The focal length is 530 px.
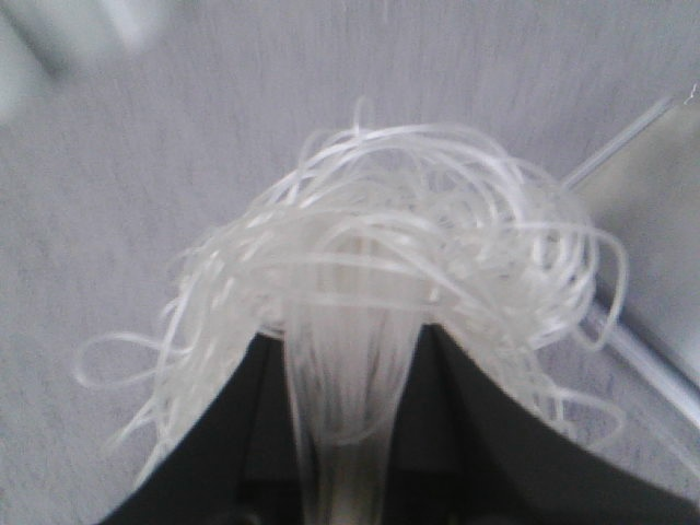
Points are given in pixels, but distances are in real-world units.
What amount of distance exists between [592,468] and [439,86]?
35.4 centimetres

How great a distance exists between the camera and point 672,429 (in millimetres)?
269

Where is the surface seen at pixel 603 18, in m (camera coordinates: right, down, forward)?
(0.189, -0.165, 0.406)

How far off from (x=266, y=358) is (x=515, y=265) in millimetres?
195

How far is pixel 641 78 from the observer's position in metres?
0.377

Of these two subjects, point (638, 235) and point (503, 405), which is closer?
point (503, 405)

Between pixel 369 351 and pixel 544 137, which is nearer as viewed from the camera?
pixel 369 351

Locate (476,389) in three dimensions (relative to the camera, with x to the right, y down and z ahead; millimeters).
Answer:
(20, 24, 86)

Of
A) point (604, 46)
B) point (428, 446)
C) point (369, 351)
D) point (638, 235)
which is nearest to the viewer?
point (428, 446)

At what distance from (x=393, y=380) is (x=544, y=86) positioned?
33.1 centimetres

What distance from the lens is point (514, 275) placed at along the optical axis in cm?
26.4

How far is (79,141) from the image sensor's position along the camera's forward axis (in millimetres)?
397

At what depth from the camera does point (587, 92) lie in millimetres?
375

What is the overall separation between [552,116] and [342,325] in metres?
0.308

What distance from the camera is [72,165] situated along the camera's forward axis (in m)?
0.387

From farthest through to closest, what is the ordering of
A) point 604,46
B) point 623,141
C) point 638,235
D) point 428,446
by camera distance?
point 604,46
point 623,141
point 638,235
point 428,446

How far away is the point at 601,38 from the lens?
1.304 ft

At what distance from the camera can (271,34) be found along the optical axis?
432 millimetres

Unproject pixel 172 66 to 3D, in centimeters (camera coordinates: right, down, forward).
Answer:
(-14.1, -13.5, 42.5)

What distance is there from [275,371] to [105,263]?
291 mm

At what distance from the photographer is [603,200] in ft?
0.994

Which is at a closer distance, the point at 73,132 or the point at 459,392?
the point at 459,392
